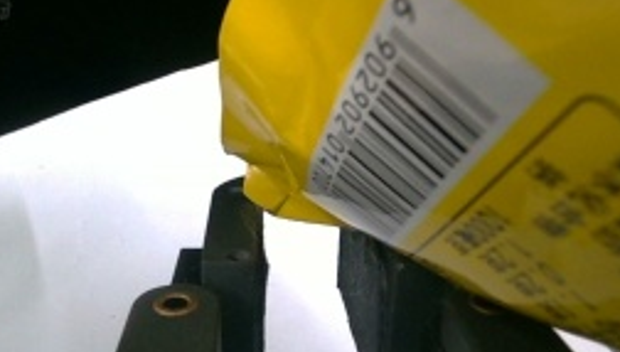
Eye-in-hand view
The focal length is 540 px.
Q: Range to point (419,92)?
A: The camera is 59 mm from point (419,92).
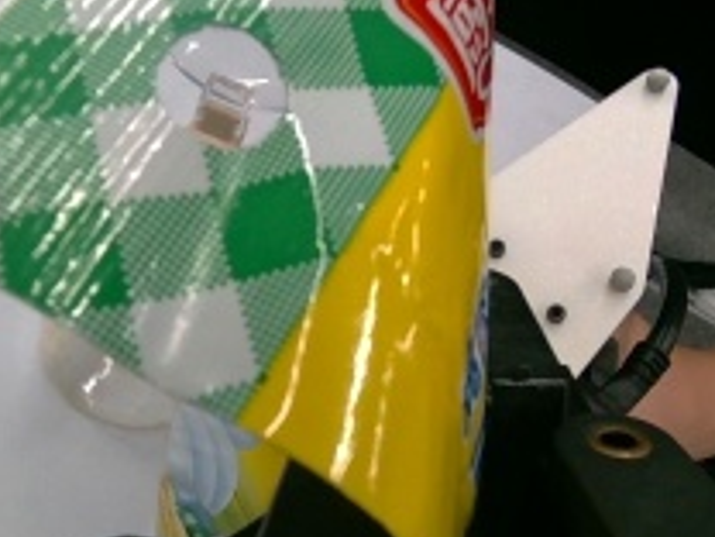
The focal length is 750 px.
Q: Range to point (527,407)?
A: The camera is 79 mm from point (527,407).
